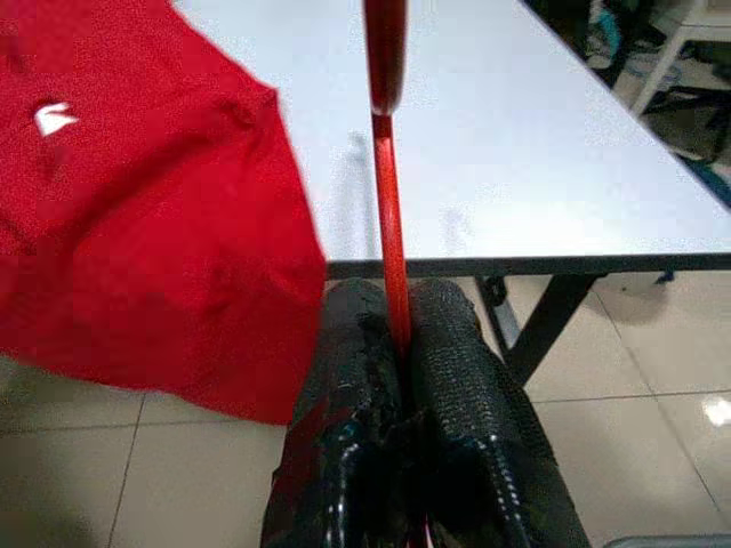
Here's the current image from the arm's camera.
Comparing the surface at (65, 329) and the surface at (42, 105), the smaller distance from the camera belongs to the surface at (65, 329).
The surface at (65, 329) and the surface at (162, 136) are 12.0 centimetres apart.
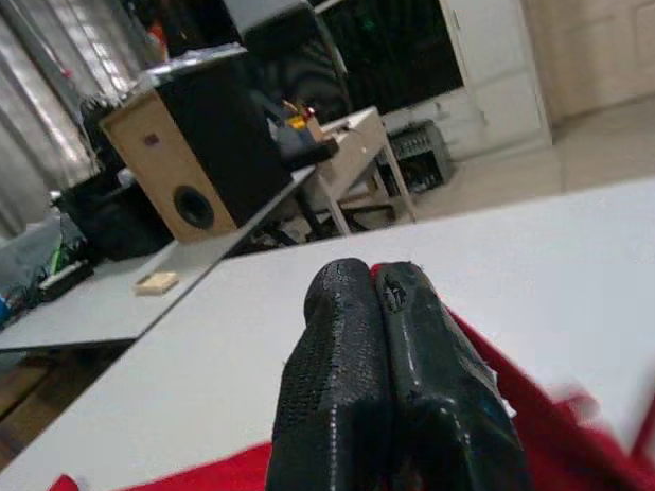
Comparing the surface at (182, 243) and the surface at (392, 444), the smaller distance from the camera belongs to the surface at (392, 444).
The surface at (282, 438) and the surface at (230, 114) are 97.3 centimetres apart.
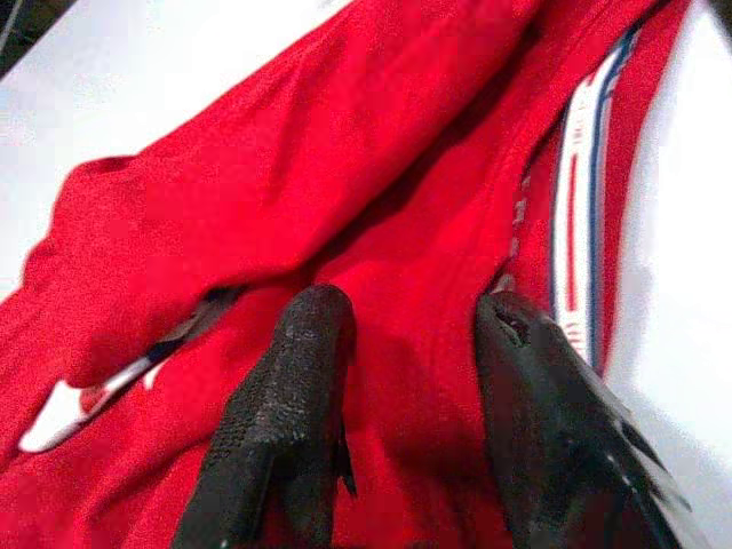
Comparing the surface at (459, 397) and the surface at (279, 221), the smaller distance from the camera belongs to the surface at (459, 397).
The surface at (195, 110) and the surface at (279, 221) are 14.5 centimetres apart.
